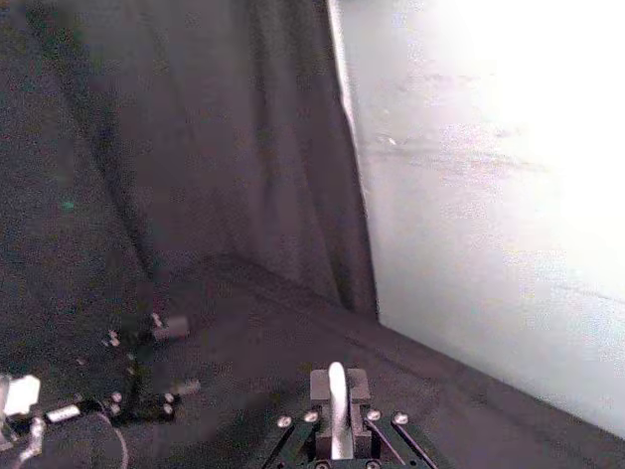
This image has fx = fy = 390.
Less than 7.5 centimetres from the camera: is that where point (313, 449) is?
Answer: no
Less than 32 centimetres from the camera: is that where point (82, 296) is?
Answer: no
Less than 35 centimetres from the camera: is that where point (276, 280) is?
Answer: no
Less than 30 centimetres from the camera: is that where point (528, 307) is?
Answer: no
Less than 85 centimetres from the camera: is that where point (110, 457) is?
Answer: yes
